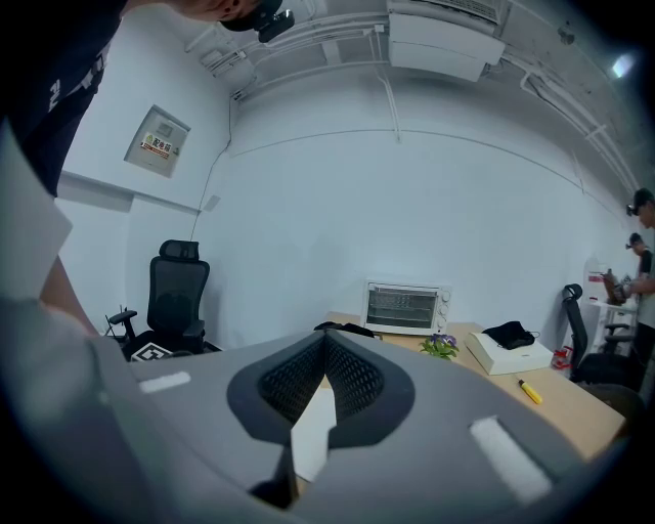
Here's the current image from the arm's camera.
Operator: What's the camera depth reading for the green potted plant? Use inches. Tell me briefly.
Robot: Somewhere near 13.6 inches.
